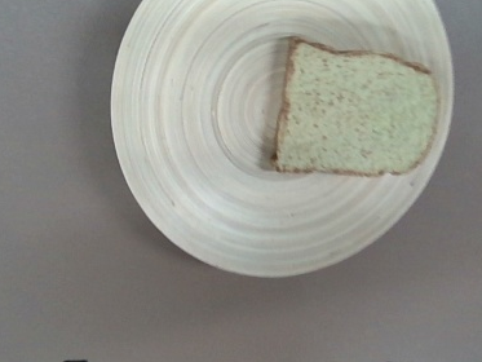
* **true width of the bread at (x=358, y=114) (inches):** 5.6
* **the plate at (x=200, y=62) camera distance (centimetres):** 41.7
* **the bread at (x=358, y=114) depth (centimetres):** 44.9
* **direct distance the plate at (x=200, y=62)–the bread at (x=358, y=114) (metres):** 0.146
